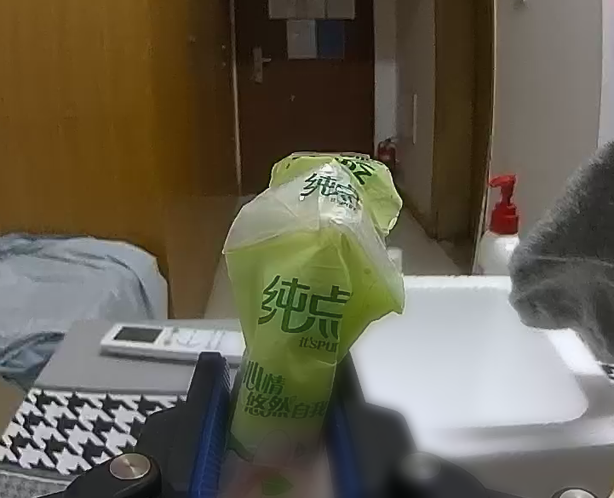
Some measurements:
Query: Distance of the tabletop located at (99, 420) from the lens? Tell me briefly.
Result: Close to 43.6 centimetres.
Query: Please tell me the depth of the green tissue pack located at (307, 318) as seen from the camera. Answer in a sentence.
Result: The green tissue pack located at (307, 318) sits about 9.2 centimetres away.
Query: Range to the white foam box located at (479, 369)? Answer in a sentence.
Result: The white foam box located at (479, 369) sits about 34.1 centimetres away.
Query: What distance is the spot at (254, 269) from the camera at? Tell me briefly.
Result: 9.6 centimetres.
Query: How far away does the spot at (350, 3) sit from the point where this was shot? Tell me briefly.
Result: Close to 361.5 centimetres.
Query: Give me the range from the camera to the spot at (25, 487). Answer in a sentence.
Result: Its depth is about 34.6 centimetres.
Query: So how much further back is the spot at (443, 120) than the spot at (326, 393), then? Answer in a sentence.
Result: My estimate is 275.5 centimetres.
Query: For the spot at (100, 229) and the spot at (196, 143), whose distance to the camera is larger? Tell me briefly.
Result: The spot at (196, 143).
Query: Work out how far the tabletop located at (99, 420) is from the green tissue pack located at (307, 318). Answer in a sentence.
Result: It comes to 41.9 centimetres.
